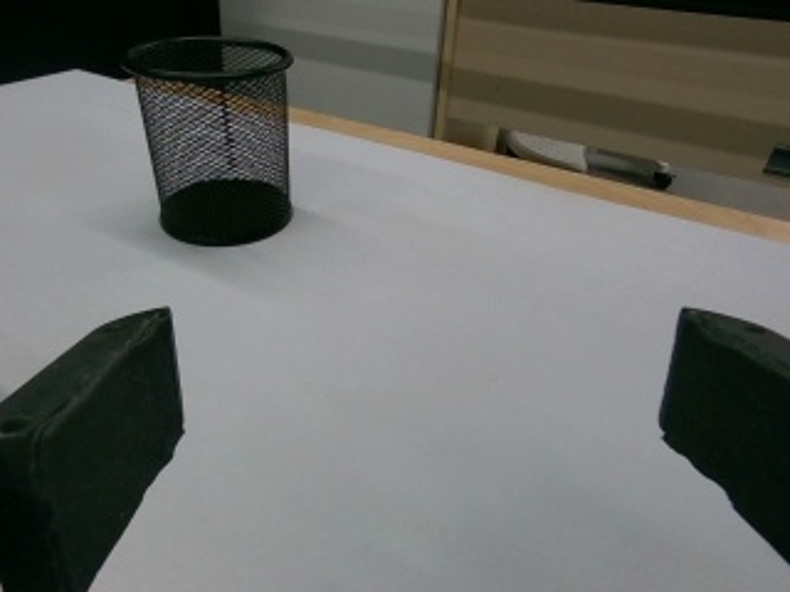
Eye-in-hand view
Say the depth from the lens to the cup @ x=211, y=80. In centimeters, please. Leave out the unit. 25.9
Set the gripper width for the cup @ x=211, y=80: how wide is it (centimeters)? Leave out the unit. 7.5
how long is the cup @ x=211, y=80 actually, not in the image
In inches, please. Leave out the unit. 5.0
